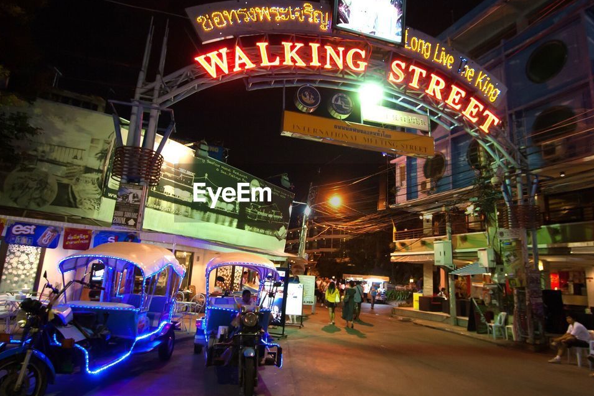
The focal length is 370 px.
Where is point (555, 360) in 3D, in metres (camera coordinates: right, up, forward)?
(6.88, -4.31, 9.91)

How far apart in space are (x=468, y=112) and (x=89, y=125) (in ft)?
44.2

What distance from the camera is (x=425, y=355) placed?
10071mm

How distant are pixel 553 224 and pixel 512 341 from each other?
7.46 m

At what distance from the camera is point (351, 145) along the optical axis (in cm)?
1045

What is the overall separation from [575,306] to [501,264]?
18.3 ft

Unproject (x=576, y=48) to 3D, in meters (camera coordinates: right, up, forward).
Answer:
(12.90, 6.93, 16.97)

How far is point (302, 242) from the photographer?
79.3 ft

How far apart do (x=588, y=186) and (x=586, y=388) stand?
40.8ft

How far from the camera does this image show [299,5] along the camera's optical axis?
10.2 meters

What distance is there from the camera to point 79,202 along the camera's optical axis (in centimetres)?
1315

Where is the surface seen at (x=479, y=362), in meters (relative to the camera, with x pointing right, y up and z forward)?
(4.74, -4.26, 9.65)

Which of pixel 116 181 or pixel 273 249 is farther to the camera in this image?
pixel 273 249

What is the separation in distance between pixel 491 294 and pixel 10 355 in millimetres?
16013

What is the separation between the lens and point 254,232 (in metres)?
21.5

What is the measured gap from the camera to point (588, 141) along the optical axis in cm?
1602

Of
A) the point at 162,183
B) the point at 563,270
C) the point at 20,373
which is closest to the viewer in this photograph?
the point at 20,373

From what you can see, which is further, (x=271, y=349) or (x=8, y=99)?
(x=8, y=99)

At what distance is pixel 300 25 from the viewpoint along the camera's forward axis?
33.5 feet

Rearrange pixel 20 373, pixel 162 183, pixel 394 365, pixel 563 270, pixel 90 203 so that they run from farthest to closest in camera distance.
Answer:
pixel 563 270
pixel 162 183
pixel 90 203
pixel 394 365
pixel 20 373

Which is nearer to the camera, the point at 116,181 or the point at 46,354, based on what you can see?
the point at 46,354

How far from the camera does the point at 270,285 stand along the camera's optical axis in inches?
418

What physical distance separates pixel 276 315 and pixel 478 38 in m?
22.5
